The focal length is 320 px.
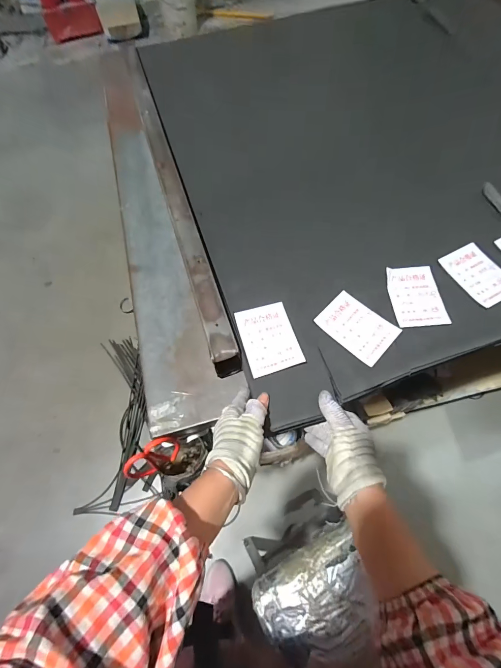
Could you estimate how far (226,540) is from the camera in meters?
1.126

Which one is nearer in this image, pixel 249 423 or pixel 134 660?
pixel 134 660

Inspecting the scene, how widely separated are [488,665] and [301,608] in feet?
0.650

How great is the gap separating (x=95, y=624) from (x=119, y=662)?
3.2 cm

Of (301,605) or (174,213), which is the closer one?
(301,605)

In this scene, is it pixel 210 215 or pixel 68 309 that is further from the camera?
pixel 68 309

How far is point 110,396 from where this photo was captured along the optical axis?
1.365 metres

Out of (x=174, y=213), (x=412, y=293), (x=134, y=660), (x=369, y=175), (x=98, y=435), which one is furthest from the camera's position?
(x=98, y=435)

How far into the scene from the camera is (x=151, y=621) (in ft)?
0.868

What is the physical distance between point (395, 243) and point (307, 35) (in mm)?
480

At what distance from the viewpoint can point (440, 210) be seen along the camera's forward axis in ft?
2.192

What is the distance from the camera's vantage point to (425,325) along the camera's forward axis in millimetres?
464

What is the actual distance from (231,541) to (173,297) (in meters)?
0.973

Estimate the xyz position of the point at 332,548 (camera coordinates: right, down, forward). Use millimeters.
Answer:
(104, 273, 405)

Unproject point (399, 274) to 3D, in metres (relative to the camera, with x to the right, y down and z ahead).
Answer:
(0.235, -0.093, 0.501)

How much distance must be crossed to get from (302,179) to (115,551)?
81.0cm

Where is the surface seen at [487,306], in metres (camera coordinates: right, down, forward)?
(0.351, -0.040, 0.471)

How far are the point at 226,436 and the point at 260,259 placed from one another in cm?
55.7

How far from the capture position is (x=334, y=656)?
14.02 inches

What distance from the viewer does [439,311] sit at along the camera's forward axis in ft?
1.549

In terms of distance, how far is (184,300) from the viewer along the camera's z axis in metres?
0.570

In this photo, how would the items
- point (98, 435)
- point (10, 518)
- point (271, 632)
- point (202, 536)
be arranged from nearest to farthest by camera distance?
point (202, 536)
point (271, 632)
point (10, 518)
point (98, 435)

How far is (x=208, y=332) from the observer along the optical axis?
1.486ft
